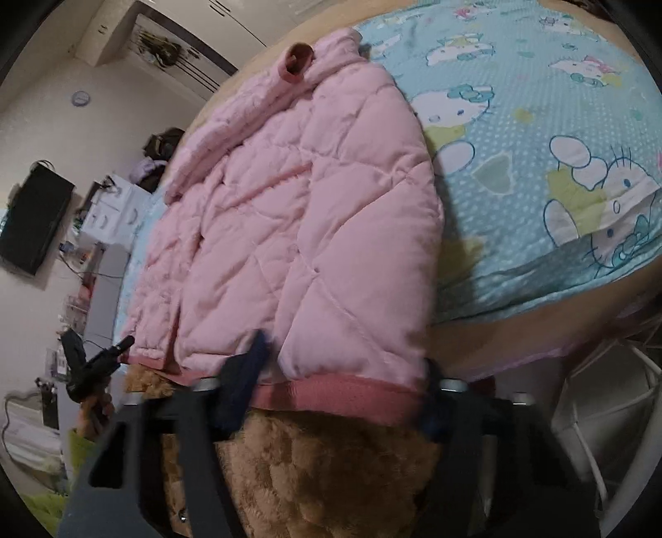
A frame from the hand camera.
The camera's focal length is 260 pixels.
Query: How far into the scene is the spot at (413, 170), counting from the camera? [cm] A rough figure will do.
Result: 13 cm
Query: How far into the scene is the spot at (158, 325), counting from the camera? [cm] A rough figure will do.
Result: 30 cm
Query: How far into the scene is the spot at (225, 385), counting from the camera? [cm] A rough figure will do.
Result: 8 cm
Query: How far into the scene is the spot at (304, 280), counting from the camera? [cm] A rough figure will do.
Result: 13 cm
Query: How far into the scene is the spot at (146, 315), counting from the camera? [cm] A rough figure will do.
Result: 34 cm
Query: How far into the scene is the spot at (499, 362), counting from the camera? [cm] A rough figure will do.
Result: 11 cm
